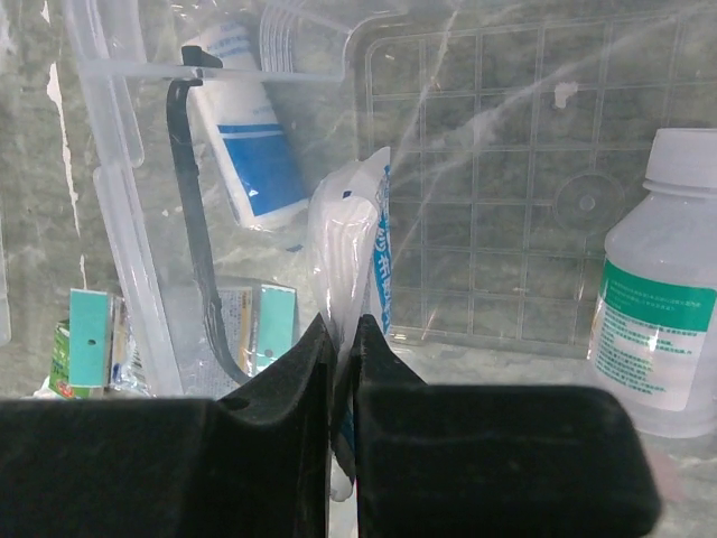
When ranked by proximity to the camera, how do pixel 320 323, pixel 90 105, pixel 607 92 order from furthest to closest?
pixel 90 105 > pixel 607 92 > pixel 320 323

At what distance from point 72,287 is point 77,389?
0.071 metres

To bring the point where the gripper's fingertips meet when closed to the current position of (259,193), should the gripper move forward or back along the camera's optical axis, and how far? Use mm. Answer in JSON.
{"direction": "forward", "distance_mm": 40}

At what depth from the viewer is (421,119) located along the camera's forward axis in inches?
7.27

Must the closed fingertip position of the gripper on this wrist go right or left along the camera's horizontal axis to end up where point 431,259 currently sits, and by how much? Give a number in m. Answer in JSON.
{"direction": "right", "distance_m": 0.033}

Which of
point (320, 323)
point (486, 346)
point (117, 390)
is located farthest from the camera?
point (117, 390)

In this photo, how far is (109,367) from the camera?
0.967 ft

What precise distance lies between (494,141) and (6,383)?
1.410 feet

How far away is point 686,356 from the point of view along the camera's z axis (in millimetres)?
139

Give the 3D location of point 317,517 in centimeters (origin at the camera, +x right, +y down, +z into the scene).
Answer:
(-1.0, 5.2, 9.1)

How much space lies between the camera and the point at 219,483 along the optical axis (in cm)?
4.3

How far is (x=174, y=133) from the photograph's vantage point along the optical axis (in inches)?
8.88

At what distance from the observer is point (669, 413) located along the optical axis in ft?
0.481

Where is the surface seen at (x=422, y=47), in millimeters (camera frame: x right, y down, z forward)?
(22, -87, 175)

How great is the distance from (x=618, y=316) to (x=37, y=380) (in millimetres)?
410

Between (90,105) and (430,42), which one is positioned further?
(90,105)

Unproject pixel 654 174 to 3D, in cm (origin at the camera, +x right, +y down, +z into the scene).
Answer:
(9.2, -2.9, 13.9)

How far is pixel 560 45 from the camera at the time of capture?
160mm

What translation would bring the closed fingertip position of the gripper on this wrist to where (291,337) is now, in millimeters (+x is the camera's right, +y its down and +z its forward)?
(-38, 23, 94)

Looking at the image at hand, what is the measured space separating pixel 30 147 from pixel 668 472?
388 millimetres

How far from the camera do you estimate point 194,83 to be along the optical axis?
187 millimetres

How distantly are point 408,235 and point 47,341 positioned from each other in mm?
294

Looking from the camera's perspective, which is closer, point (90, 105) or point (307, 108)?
point (307, 108)

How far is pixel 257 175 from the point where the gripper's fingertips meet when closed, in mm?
80

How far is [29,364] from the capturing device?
0.345 m
